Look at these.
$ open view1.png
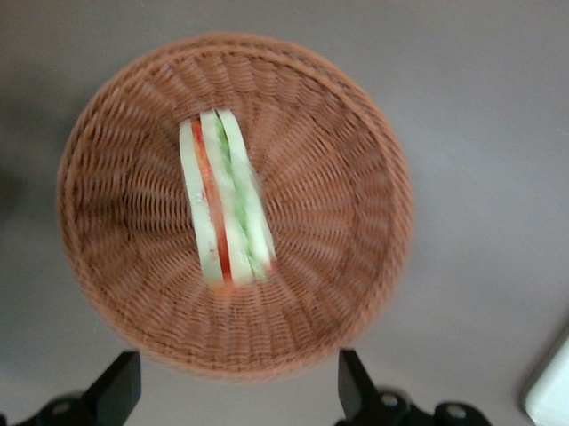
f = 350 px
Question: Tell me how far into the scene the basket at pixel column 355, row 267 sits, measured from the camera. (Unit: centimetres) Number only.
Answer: 31.4

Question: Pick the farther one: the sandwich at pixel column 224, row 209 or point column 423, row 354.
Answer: point column 423, row 354

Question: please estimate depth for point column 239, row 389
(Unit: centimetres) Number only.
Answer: 36.8

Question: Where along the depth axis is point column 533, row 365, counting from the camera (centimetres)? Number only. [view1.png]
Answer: 36.7

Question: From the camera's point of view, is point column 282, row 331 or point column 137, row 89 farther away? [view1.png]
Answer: point column 282, row 331

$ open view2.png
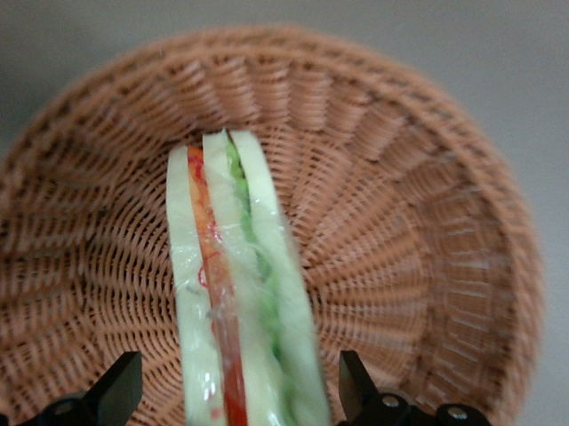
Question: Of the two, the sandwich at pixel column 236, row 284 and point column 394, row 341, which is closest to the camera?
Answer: sandwich at pixel column 236, row 284

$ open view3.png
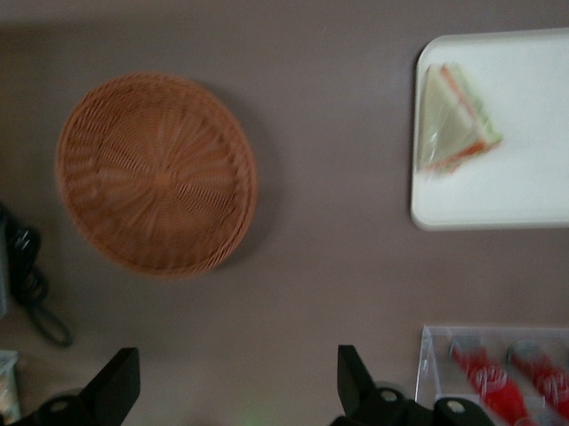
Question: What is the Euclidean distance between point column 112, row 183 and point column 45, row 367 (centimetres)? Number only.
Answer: 37.3

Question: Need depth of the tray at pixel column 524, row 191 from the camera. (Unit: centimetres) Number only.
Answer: 49.5

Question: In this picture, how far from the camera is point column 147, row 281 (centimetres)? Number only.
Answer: 56.6

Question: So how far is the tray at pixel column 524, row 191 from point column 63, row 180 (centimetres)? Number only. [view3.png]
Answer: 66.2

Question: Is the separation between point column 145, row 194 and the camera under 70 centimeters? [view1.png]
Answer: yep

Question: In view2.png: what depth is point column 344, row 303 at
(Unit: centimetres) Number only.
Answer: 21.8

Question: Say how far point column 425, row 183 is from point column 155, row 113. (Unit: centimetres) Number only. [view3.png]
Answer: 40.2

